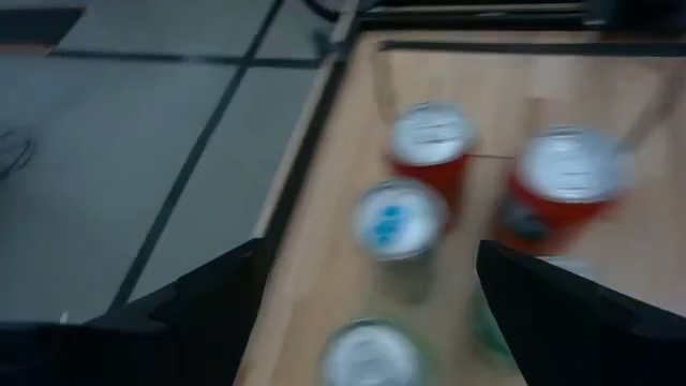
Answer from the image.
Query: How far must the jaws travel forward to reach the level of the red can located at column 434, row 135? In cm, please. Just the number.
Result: 12.6
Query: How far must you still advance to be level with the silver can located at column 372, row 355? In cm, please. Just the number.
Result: 4.0
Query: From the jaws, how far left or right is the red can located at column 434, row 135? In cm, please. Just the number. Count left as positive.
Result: -4.6
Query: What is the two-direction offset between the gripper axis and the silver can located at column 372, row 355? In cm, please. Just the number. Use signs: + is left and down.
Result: [-0.3, 7.9]
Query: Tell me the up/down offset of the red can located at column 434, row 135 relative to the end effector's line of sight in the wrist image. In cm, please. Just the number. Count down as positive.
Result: -1.6
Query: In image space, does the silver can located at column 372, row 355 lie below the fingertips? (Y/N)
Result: Y
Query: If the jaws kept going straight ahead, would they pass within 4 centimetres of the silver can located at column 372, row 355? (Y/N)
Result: N
